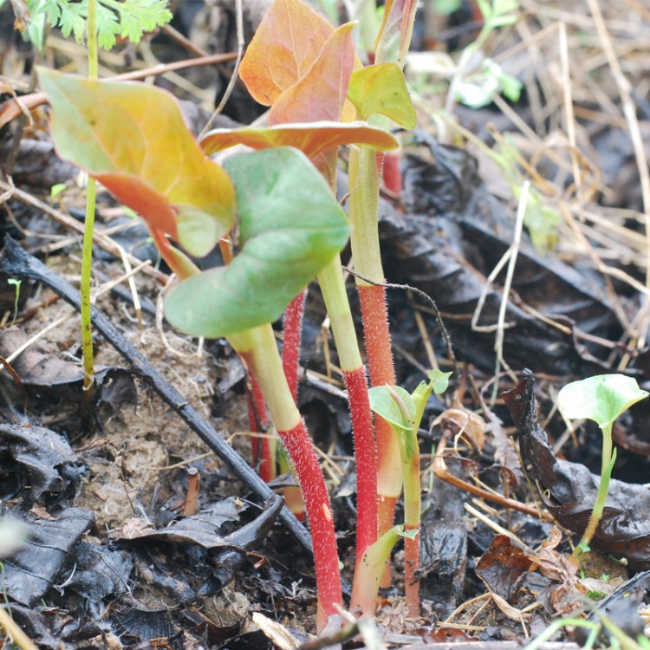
* **more remote of the red hairy stem @ <383, 428> and the red-tinged leaf @ <301, 138>:** the red hairy stem
* **3D dist the seedling @ <200, 222> to the green sprout @ <408, 447>:** 7.2 cm
* **pixel <194, 287> vs the plant stalk @ <301, 459> closest:** pixel <194, 287>
* **foreground pick, pixel <26, 515> vs pixel <243, 204>:** pixel <243, 204>
* **depth reading for the seedling @ <200, 222>:** 20.6 cm
* **the green sprout @ <408, 447> camera depth:** 23.3 cm
* **camera range to pixel <549, 464>:** 26.9 cm
* **the red hairy stem @ <383, 428> to the red-tinged leaf @ <301, 138> dist:** 7.8 cm
